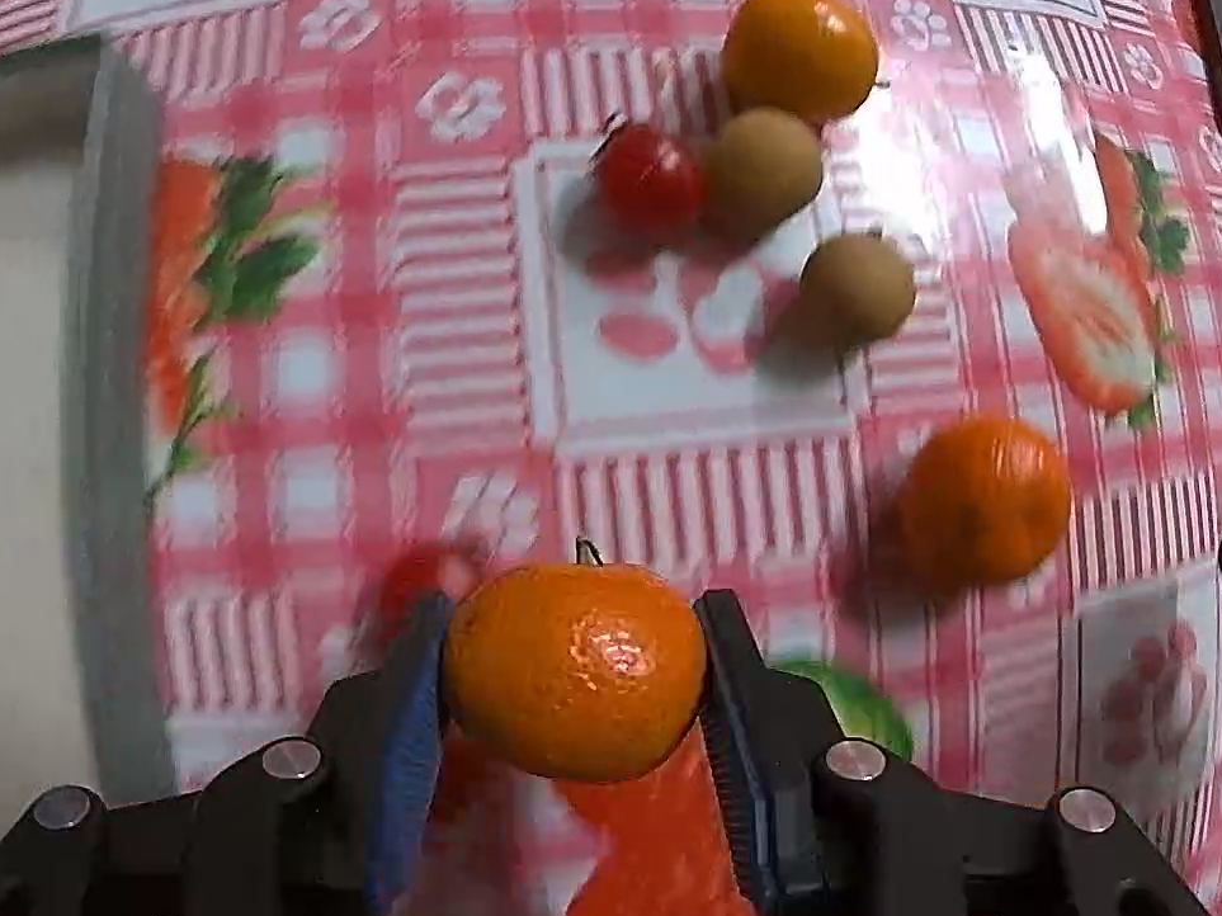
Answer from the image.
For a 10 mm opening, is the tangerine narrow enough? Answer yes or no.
no
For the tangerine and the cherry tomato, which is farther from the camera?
cherry tomato
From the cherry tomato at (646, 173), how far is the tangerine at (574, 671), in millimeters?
101
